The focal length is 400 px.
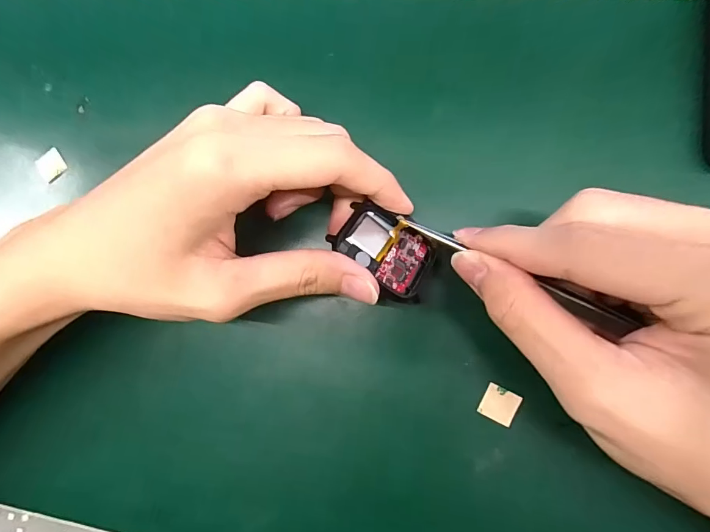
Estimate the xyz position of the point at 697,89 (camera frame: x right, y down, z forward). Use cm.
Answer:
(15.7, -8.1, 19.4)

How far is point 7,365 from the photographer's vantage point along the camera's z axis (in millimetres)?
173

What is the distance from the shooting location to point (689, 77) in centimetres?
19.6

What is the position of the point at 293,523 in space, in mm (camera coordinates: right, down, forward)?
(-31, 127, 194)

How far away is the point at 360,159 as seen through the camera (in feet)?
0.516

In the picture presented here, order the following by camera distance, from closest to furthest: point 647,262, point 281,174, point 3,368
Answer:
point 647,262
point 281,174
point 3,368

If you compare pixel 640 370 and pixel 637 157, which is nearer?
pixel 640 370

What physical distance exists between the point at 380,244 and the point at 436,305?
0.151ft

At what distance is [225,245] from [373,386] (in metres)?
0.100

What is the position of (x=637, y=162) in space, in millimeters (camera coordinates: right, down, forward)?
(140, -52, 209)

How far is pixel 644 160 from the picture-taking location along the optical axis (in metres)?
0.206

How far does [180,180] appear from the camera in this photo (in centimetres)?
13.2

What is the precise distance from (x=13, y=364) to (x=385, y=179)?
0.191 metres

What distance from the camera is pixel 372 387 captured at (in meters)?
0.198

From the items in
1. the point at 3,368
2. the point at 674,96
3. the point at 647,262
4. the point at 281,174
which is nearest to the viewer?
the point at 647,262

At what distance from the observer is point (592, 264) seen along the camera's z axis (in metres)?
0.131

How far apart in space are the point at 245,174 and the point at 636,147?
0.195 metres

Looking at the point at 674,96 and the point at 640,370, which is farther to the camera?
the point at 674,96

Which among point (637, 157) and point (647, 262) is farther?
point (637, 157)

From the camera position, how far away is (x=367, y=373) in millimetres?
199

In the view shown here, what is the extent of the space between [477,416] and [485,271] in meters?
0.075

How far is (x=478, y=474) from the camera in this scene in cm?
18.8
